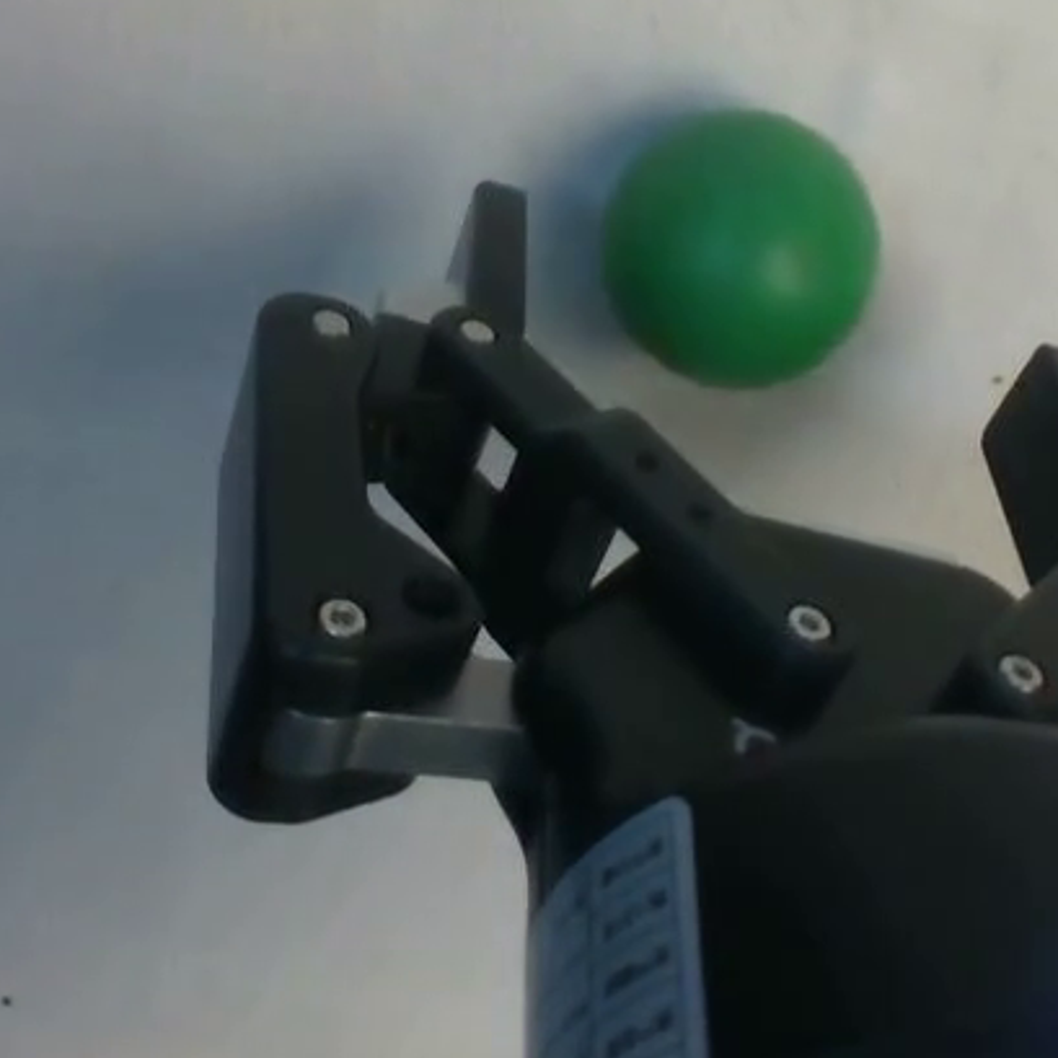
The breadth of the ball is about 44mm.
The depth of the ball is 238mm.
